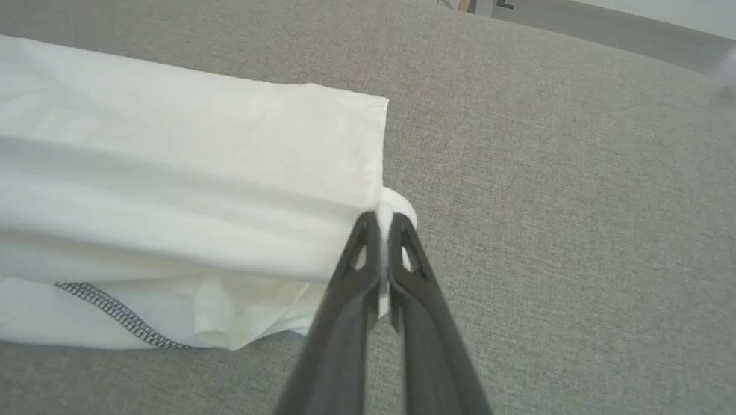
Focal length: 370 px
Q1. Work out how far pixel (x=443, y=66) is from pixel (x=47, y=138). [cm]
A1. 26.3

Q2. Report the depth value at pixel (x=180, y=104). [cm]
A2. 21.9

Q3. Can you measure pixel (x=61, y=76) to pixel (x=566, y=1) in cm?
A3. 106.3

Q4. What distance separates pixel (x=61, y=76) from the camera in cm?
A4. 22.6

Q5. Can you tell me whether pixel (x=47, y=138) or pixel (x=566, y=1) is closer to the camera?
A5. pixel (x=47, y=138)

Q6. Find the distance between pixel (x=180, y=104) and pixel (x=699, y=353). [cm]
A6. 32.4

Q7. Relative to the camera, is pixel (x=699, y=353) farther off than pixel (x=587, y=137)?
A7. nope

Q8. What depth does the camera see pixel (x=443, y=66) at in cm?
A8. 29.0

